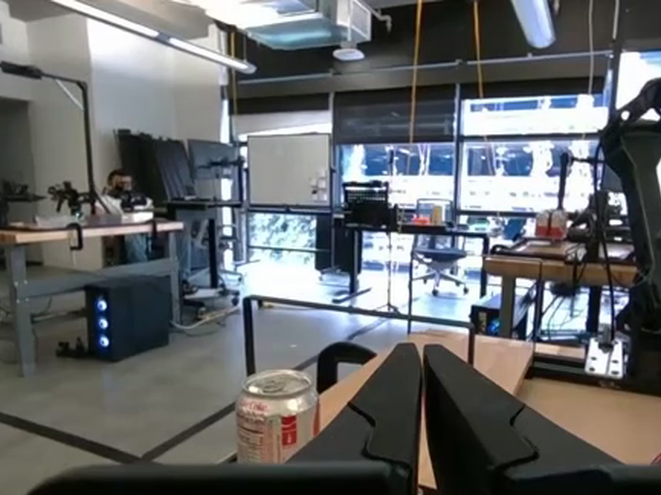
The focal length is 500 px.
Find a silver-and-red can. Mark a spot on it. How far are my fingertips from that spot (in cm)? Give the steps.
Where the fingertips would meet: pixel (419, 367), depth: about 11.0 cm
Silver-and-red can: pixel (275, 416), depth: about 37.0 cm
Forward = object depth - fingertip depth = 37.0 - 11.0 = 26.0 cm
Right of the fingertips: about -8.3 cm
Down from the fingertips: about 8.2 cm
Total distance = sqrt(forward^2 + right^2 + down^2) = sqrt(26.0^2 + (-8.3)^2 + 8.2^2) = 28.5 cm
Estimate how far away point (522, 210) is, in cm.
470.6
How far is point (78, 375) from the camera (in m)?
3.34
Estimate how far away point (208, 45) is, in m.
5.54
